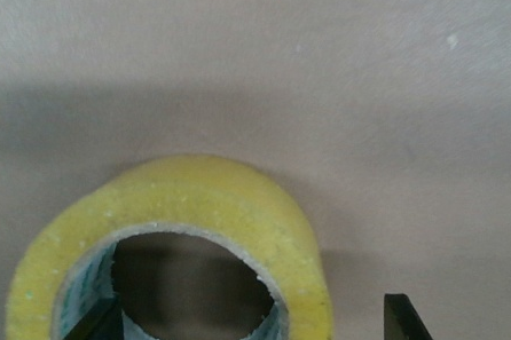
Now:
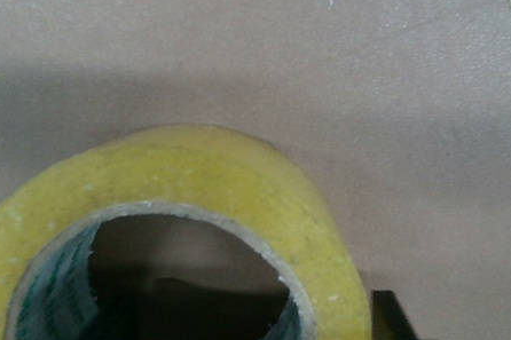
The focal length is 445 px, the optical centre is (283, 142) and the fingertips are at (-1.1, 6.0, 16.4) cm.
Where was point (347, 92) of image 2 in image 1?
[317, 121]
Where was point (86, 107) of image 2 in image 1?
[104, 140]
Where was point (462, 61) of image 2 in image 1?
[411, 90]
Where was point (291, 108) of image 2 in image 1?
[271, 136]
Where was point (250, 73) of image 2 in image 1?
[235, 110]
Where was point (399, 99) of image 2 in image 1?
[360, 124]
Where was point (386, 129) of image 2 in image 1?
[351, 151]
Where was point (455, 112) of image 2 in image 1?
[409, 133]
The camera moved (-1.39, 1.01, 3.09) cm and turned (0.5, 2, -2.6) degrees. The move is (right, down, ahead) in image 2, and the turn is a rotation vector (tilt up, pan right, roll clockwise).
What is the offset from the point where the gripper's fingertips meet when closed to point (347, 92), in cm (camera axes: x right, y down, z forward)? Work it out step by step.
In image 1: (317, 121)
Lens distortion: small
With the camera's turn undone = (317, 121) rotated by (-0.5, -2, 2.6) degrees = (302, 126)
Disparity in x = 302 - 347 = -45 px
Pixels from centre = 302 - 283 = 19 px
Depth = (focal length × move right - pixels from centre × move ahead) / disparity = (445 × (-1.39) - 19 × 3.09) / (-45) = (-618.55 - 58.71) / (-45) = -677.26 / (-45) = 15.1 cm
Right of the camera = (x - centre x) × depth / focal length = (347 - 283) × 15.1 / 445 = 2.2 cm
Down from the camera = (y - centre y) × depth / focal length = (92 - 142) × 15.1 / 445 = -1.7 cm
From the fingertips = (right, down, depth) - fingertips = (2.2, -1.7, 15.1) - (-1.1, 6.0, 16.4) = (3.3, -7.7, -1.3) cm
Between the fingers? no
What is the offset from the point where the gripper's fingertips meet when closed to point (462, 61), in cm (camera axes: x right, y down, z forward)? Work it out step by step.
In image 1: (411, 90)
Lens distortion: small
With the camera's turn undone = (411, 90) rotated by (-0.5, -2, 2.6) degrees = (396, 100)
Disparity in x = 396 - 462 = -66 px
Pixels from centre = 396 - 283 = 113 px
Depth = (focal length × move right - pixels from centre × move ahead) / disparity = (445 × (-1.39) - 113 × 3.09) / (-66) = (-618.55 - 349.17) / (-66) = -967.72 / (-66) = 14.7 cm
Right of the camera = (x - centre x) × depth / focal length = (462 - 283) × 14.7 / 445 = 5.9 cm
Down from the camera = (y - centre y) × depth / focal length = (61 - 142) × 14.7 / 445 = -2.7 cm
From the fingertips = (right, down, depth) - fingertips = (5.9, -2.7, 14.7) - (-1.1, 6.0, 16.4) = (7.0, -8.7, -1.7) cm
Between the fingers? no
